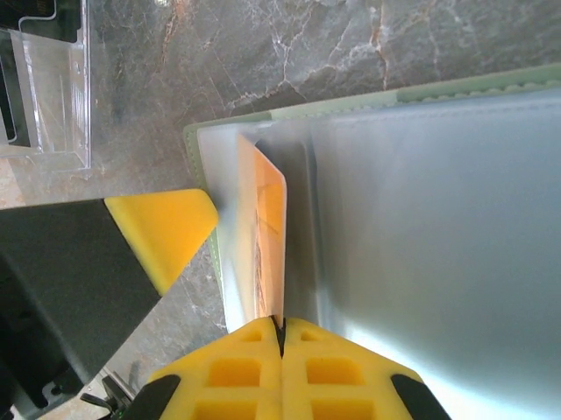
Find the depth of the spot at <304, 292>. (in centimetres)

12.6 centimetres

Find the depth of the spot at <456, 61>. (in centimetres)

7.4 centimetres

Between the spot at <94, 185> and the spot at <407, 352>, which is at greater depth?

the spot at <94, 185>

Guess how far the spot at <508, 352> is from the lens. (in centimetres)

8.0 centimetres

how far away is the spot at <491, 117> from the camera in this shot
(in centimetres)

6.9 centimetres

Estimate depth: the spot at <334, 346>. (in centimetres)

7.3 centimetres

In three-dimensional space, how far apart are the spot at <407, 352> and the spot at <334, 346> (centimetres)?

3.9 centimetres

